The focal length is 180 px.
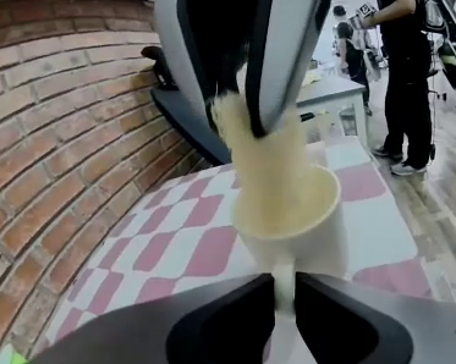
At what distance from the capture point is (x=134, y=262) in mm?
323

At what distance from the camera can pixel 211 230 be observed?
0.977 ft

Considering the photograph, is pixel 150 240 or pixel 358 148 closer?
pixel 358 148

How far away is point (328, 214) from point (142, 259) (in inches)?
12.83

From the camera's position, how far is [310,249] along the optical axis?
0.367 ft

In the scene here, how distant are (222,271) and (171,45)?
22.3 cm

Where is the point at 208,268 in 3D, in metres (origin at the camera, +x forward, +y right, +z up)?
(0.234, -0.029, -0.110)

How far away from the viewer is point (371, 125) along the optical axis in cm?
191.0

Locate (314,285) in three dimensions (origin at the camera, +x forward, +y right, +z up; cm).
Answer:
(8.2, 4.3, -5.5)

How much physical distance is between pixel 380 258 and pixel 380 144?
202.6cm

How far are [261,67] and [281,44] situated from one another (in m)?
0.014

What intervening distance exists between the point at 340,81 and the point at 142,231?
136.1cm

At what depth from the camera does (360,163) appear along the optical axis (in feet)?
0.844

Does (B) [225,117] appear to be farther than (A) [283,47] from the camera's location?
Yes

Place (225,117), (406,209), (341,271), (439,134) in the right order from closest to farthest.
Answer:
(225,117), (341,271), (406,209), (439,134)

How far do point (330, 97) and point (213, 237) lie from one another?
893 mm

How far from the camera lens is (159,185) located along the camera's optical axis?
63.0 centimetres

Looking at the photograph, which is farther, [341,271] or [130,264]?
[130,264]

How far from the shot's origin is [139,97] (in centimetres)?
64.4

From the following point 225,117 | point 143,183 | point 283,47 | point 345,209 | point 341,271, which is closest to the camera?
point 283,47

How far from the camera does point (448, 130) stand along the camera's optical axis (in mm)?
1095

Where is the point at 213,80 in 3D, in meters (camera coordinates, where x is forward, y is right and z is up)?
(0.095, -0.010, 0.054)

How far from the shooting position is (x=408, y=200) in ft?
2.818
